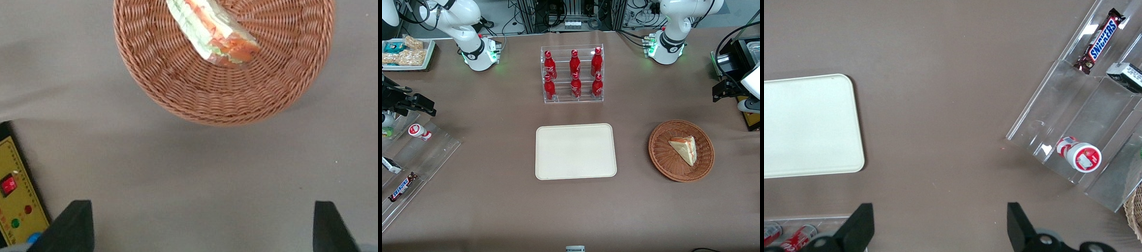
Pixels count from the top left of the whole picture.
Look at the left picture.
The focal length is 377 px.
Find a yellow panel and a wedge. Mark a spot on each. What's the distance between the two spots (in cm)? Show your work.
Yellow panel: pixel (4, 188), depth: about 55.6 cm
Wedge: pixel (210, 23), depth: about 44.5 cm
Offset across the image: about 38.7 cm
Depth offset = 55.6 - 44.5 = 11.1 cm
Distance = sqrt(offset across the image^2 + depth offset^2) = sqrt(38.7^2 + 11.1^2) = 40.3 cm
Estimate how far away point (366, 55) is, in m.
0.565
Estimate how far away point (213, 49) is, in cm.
44.3
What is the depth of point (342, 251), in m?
0.113
